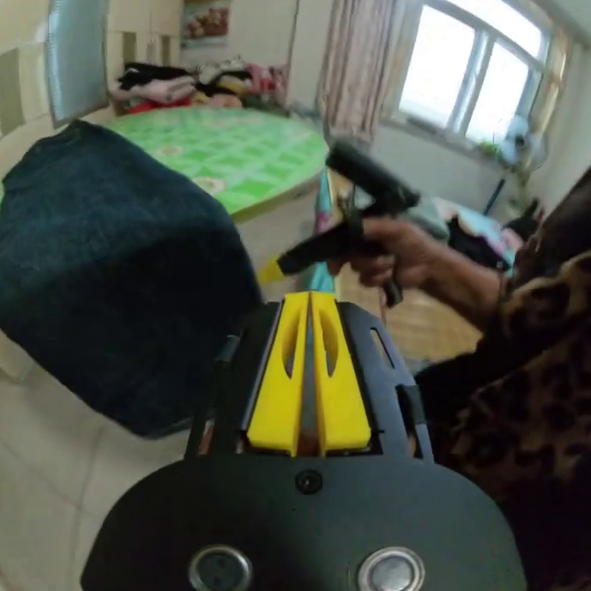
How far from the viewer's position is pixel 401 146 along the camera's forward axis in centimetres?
205.6

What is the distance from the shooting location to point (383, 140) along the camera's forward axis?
6.684 ft

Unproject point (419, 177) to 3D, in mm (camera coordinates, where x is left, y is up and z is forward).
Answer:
(-1370, 1300, 2268)

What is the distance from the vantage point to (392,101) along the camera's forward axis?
1.76 metres

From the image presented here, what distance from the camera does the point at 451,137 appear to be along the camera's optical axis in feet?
6.27

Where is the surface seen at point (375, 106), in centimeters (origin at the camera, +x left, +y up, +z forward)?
(-71.5, 170.5, 171.0)

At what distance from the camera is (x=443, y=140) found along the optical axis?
190.9cm

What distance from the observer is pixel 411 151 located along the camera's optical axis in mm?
2075

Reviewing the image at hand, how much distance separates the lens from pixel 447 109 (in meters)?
1.86

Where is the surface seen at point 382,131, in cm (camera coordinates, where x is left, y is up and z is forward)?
(-85.6, 162.9, 197.8)

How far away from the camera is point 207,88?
4.624 ft

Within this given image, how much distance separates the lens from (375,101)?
1.68 m
